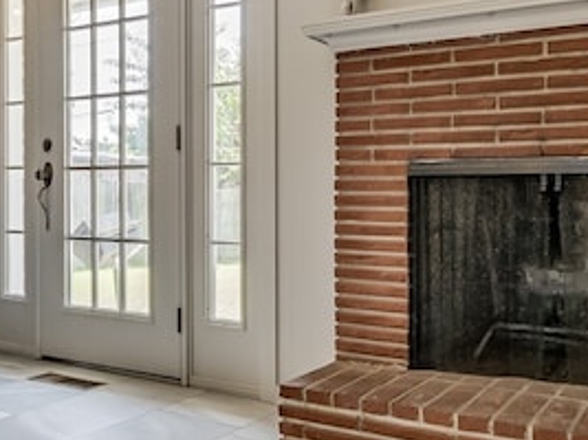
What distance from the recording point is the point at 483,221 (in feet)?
8.07

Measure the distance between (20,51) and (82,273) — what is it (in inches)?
45.8

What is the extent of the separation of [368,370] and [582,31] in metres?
1.28

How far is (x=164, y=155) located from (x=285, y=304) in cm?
86

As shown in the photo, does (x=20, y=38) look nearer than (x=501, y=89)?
No

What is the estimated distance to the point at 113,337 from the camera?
3398 mm

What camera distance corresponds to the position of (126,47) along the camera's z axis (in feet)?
10.8

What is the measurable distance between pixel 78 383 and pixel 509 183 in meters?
1.97

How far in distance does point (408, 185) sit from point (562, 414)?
89 cm

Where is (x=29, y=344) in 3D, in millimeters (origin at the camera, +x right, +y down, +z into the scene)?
(-1279, 598, 3715)

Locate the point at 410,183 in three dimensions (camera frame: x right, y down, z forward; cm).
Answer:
(40, -13, 254)

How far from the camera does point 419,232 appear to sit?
255 cm

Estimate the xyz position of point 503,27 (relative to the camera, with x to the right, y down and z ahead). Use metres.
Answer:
(0.65, -0.60, 2.28)

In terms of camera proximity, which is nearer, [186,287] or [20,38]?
[186,287]

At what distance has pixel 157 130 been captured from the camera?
319 cm

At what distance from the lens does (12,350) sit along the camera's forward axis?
380 centimetres

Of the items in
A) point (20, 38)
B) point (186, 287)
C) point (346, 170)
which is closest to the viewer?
point (346, 170)

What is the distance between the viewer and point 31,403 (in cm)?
292

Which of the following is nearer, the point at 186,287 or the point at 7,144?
the point at 186,287

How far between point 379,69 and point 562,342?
3.55 feet

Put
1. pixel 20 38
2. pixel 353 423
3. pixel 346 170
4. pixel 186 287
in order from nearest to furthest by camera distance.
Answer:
pixel 353 423
pixel 346 170
pixel 186 287
pixel 20 38

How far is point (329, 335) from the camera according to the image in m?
2.75

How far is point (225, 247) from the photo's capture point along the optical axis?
3053 millimetres
